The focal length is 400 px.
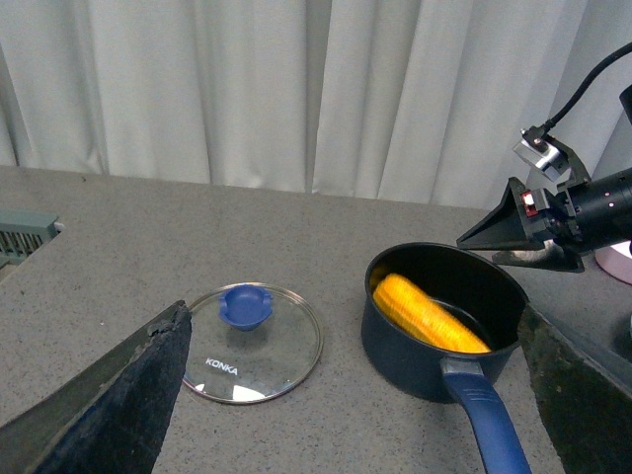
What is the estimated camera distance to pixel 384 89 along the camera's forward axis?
641mm

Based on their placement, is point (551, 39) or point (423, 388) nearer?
point (423, 388)

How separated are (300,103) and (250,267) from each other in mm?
292

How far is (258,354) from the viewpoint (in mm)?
422

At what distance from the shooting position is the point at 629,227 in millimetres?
301

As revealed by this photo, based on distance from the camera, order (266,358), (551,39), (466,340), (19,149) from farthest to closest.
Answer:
1. (19,149)
2. (551,39)
3. (266,358)
4. (466,340)

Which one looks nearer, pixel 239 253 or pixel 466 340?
pixel 466 340

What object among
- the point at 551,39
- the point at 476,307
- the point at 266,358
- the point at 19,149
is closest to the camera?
the point at 266,358

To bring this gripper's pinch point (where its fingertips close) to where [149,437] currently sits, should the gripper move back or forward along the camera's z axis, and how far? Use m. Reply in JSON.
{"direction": "back", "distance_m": 0.021}

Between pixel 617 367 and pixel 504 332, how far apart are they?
381 millimetres

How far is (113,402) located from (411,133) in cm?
65.3

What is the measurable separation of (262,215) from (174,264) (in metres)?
0.179

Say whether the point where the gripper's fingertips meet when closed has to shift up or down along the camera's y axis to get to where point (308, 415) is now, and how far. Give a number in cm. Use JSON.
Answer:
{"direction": "down", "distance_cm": 14.3}

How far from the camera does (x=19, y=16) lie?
605 millimetres

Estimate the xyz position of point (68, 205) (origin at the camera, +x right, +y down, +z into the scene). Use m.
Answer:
(-0.413, -0.063, 0.655)

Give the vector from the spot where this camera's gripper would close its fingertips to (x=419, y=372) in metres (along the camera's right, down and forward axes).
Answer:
(0.086, 0.102, 0.264)

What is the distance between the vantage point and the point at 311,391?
39.0 centimetres

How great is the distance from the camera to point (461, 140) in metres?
0.674

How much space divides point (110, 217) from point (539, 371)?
2.189ft

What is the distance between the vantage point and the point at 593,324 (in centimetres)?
50.2

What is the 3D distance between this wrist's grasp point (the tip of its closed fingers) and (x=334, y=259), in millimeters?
480

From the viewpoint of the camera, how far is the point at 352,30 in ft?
1.870

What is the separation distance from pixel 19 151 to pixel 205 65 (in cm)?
42.5

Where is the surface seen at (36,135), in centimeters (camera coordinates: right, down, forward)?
(-51.8, -20.0, 72.3)

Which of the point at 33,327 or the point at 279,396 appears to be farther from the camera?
the point at 33,327

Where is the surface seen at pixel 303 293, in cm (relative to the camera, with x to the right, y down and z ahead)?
(-1.5, 6.5, 51.2)

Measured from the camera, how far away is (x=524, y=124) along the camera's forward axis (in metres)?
0.646
